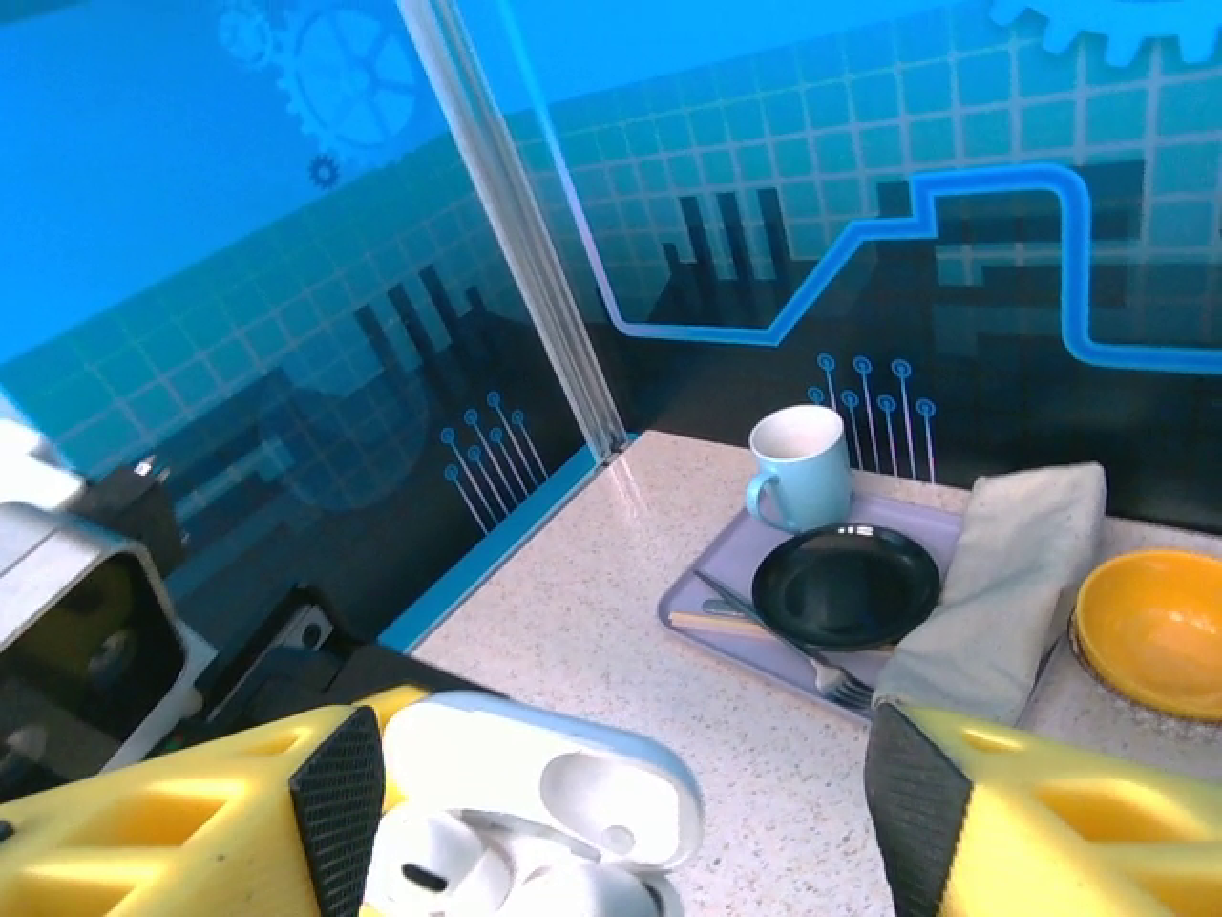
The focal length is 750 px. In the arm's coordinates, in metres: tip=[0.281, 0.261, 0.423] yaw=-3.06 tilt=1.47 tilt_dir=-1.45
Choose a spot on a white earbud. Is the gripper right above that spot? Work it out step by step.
White earbud: at (430, 868)
Going straight down, the gripper lands: below the picture
Offset right in the picture ≈ -0.044 m
Offset up in the picture ≈ 0.008 m
Picture right, in the arm's axes = (cos(yaw), sin(yaw)) = (cos(-3.06), sin(-3.06)) = (-0.997, -0.082)
Picture up, in the arm's axes = (-sin(yaw), cos(yaw)) = (0.082, -0.997)
Move = offset right × picture right + offset up × picture up = -0.044 × (-0.997, -0.082) + 0.008 × (0.082, -0.997) = (0.045, -0.004) m
Target = tip + move = (0.281, 0.261) + (0.045, -0.004) = (0.326, 0.257) m
Length of the move = √(0.045² + (-0.004)²) = 0.045 m
Lined up (within 0.02 m)? 0.045 ≥ 0.02, so no
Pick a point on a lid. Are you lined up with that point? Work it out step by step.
Lid: at (608, 788)
Going straight down, the gripper lands: below the picture
Offset right in the picture ≈ -0.014 m
Offset up in the picture ≈ 0.017 m
Picture right, in the arm's axes = (cos(yaw), sin(yaw)) = (cos(-3.06), sin(-3.06)) = (-0.997, -0.082)
Picture up, in the arm's axes = (-sin(yaw), cos(yaw)) = (0.082, -0.997)
Move = offset right × picture right + offset up × picture up = -0.014 × (-0.997, -0.082) + 0.017 × (0.082, -0.997) = (0.015, -0.016) m
Target = tip + move = (0.281, 0.261) + (0.015, -0.016) = (0.296, 0.245) m
Length of the move = √(0.015² + (-0.016)²) = 0.022 m
Lined up (within 0.02 m)? 0.022 ≥ 0.02, so no
